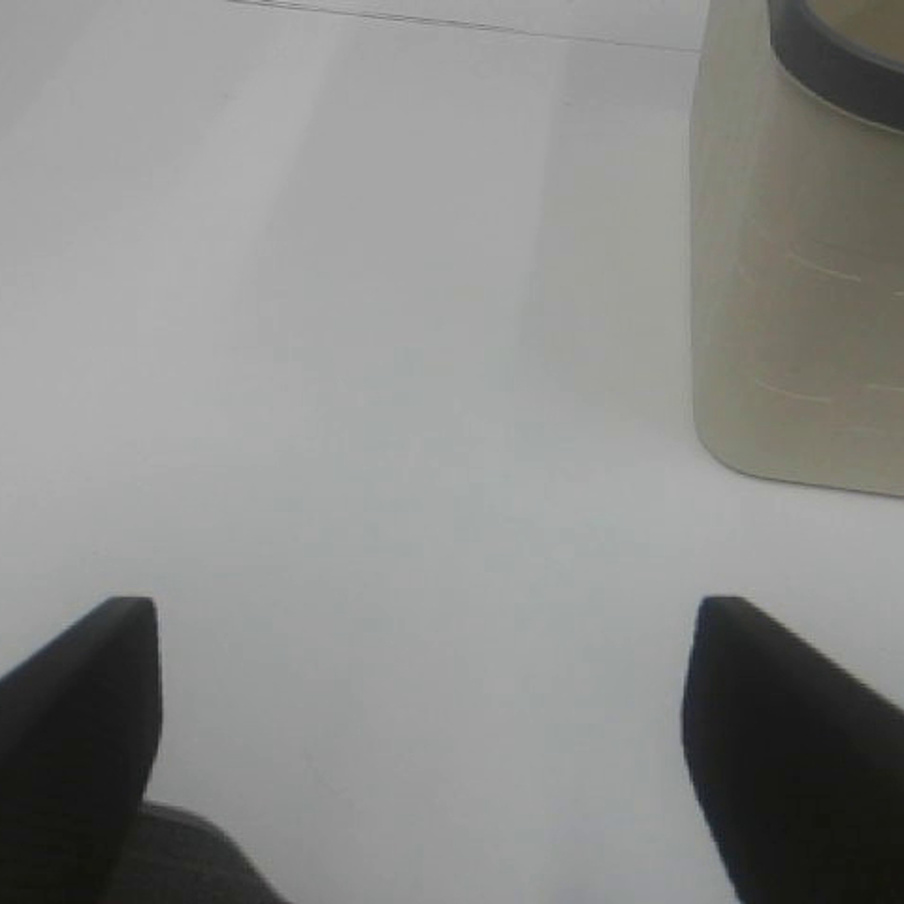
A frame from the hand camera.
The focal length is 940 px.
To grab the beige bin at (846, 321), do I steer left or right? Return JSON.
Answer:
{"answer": "right"}
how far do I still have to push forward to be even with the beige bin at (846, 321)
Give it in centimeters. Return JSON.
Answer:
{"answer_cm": 22.6}
